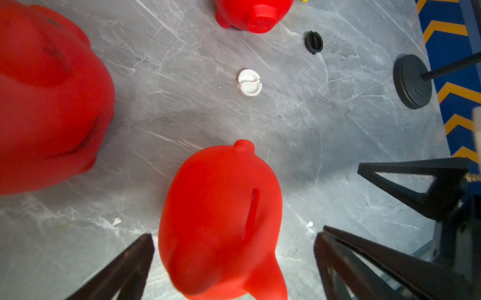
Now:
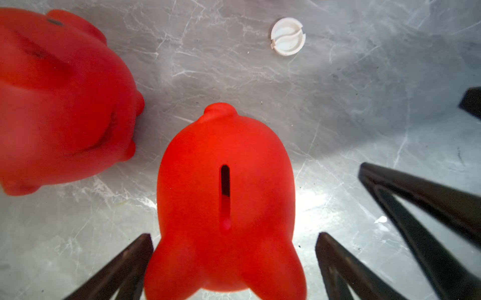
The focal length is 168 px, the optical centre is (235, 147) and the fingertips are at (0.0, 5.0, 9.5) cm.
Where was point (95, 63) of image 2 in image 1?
[89, 69]
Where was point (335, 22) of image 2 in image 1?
[279, 80]
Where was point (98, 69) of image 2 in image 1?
[91, 75]
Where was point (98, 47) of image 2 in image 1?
[90, 55]
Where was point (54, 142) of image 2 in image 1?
[40, 140]
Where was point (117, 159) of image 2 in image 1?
[79, 170]
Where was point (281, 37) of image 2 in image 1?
[245, 81]
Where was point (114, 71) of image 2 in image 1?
[103, 80]
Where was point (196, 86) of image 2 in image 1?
[171, 106]
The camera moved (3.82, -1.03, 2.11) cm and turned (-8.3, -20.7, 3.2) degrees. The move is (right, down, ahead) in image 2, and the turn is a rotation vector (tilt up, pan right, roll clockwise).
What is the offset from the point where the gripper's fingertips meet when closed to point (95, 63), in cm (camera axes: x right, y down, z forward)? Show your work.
Same point in image 1: (89, 69)
Lens distortion: small
Without the rotation = (89, 69) rotated by (8.3, 20.7, -3.2) degrees = (163, 63)
Shift in x = 163 - 95 = 68 px
Pixels from centre = 163 - 235 = -72 px
Depth = (focal length × move right - pixels from centre × move ahead) / shift = (168 × 3.82 - (-72) × 2.11) / 68 = (641.76 - (-151.92)) / 68 = 793.68 / 68 = 11.7 cm
Right of the camera ≈ -9.7 cm
Down from the camera ≈ -5.5 cm
Offset = (right, down, depth) - fingertips = (-9.7, -5.5, 11.7) - (0.0, 5.0, 9.5) = (-9.7, -10.5, 2.2) cm
Between the fingers? no
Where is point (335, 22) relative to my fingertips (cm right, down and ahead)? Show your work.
Same point in image 1: (279, 80)
Lens distortion: small
Without the rotation = (279, 80) rotated by (8.3, 20.7, -3.2) degrees = (356, 28)
Shift in x = 356 - 335 = 21 px
Pixels from centre = 356 - 235 = 121 px
Depth = (focal length × move right - pixels from centre × move ahead) / shift = (168 × 3.82 - 121 × 2.11) / 21 = (641.76 - 255.31) / 21 = 386.45 / 21 = 18.4 cm
Right of the camera ≈ 10.9 cm
Down from the camera ≈ -12.8 cm
Offset = (right, down, depth) - fingertips = (10.9, -12.8, 18.4) - (0.0, 5.0, 9.5) = (10.9, -17.8, 8.9) cm
Between the fingers? no
